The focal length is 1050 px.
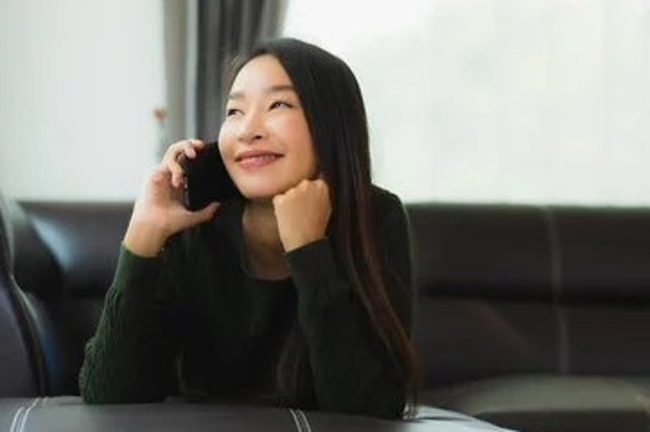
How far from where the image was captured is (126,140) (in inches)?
116

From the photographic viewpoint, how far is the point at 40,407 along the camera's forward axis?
1.30 metres

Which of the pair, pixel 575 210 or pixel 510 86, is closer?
pixel 575 210

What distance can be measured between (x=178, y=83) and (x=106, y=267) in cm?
88

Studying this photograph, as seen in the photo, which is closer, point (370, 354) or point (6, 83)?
point (370, 354)

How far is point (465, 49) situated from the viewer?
3.05 m

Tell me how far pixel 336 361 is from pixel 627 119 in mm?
1978

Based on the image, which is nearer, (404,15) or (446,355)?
(446,355)

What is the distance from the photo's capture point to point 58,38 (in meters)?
2.95

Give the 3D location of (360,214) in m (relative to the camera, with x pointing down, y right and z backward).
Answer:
(0.00, 0.05, -1.45)

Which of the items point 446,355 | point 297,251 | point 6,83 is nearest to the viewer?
point 297,251

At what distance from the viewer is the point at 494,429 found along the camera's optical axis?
129 centimetres

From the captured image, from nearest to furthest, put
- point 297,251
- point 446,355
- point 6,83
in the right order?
point 297,251
point 446,355
point 6,83

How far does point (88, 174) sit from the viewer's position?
2.93 metres

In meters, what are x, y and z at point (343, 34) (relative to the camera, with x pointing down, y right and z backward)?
(-0.52, 0.05, -3.03)

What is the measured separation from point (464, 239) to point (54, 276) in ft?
2.93

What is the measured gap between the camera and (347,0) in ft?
9.97

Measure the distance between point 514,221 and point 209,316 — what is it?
107 centimetres

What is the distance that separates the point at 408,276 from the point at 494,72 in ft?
5.41

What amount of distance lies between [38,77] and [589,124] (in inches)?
62.2

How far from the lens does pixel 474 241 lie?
2.35 metres

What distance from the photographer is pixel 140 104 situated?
296 centimetres

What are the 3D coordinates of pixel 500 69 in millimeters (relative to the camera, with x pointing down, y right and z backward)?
(-425, 505, -3051)
